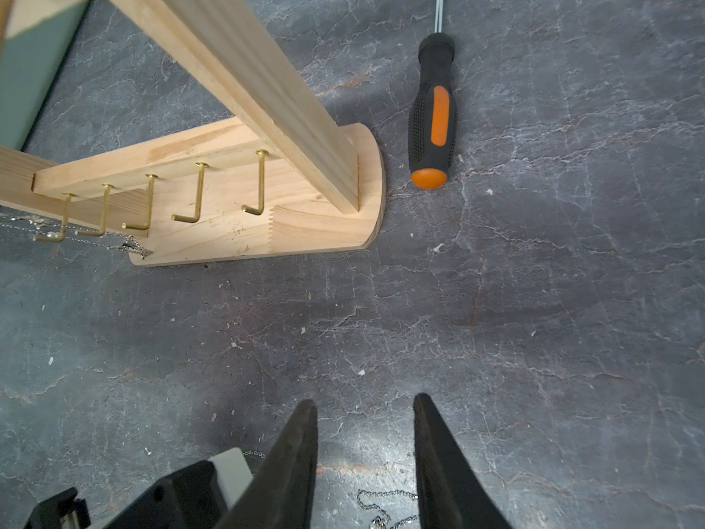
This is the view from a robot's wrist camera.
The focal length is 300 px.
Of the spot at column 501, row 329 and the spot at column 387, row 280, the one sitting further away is the spot at column 387, row 280.
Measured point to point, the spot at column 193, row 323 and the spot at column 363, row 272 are 0.16 m apart.
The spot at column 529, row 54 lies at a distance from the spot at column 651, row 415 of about 0.21 m.
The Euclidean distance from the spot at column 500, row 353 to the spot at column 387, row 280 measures 0.08 m.
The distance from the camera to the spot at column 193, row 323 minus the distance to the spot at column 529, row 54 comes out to 0.07 m.
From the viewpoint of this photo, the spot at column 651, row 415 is 0.15 m away.
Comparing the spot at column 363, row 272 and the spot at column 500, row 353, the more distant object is the spot at column 363, row 272.
